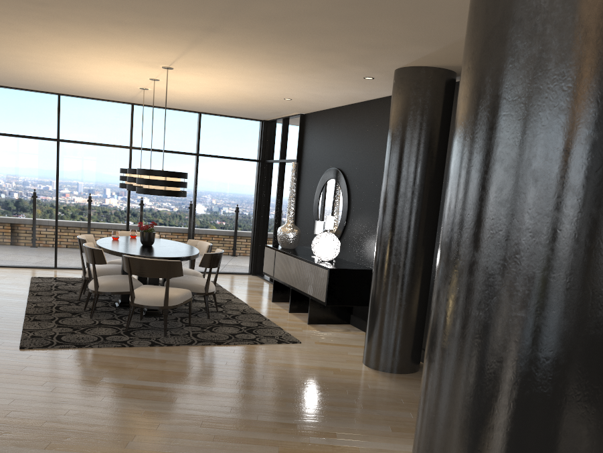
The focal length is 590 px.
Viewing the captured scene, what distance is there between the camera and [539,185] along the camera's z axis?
4.33 ft

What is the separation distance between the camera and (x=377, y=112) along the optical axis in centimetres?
712

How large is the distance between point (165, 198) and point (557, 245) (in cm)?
924

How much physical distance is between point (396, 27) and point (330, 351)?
320 centimetres

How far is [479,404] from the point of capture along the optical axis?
54.3 inches

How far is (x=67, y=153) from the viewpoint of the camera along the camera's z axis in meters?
9.46

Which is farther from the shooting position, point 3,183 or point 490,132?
point 3,183

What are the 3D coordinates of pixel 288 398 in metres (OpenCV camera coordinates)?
(-0.10, 1.34, 4.50)

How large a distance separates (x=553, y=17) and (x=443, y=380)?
86 centimetres

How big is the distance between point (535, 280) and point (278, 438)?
280 centimetres

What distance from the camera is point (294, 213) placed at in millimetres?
8443

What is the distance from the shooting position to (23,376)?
14.6 ft

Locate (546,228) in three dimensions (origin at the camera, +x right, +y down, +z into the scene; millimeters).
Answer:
(541, 6, 1319)

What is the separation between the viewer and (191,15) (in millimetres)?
4306

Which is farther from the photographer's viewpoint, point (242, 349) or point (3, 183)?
point (3, 183)

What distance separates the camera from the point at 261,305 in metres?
8.04

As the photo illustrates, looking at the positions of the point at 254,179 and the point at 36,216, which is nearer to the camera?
the point at 36,216

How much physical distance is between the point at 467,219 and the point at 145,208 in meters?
9.06

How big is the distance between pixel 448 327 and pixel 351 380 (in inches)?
149

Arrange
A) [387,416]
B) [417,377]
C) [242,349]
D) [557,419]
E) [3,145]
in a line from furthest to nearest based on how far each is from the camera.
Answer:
[3,145]
[242,349]
[417,377]
[387,416]
[557,419]

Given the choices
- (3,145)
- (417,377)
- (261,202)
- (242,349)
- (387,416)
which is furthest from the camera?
(261,202)

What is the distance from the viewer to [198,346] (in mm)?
5738

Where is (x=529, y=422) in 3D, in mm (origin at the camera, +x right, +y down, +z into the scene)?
(531, 454, 1342)
